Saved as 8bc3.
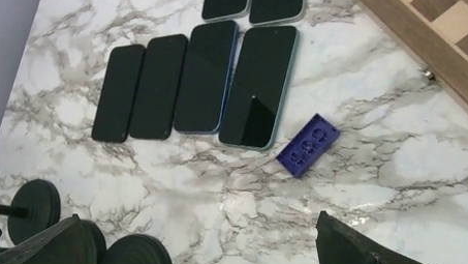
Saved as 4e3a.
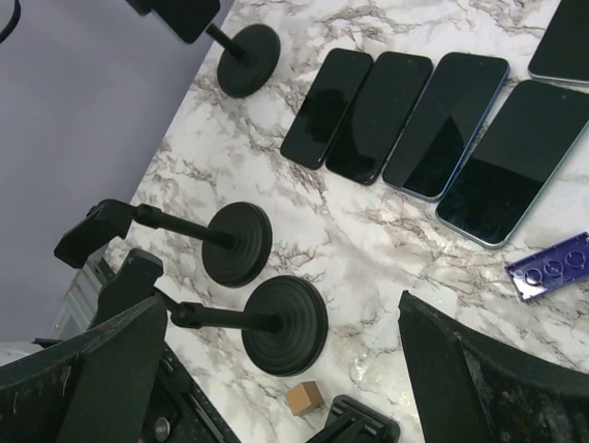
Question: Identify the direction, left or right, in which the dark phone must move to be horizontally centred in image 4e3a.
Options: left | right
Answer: left

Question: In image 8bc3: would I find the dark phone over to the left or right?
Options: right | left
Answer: left

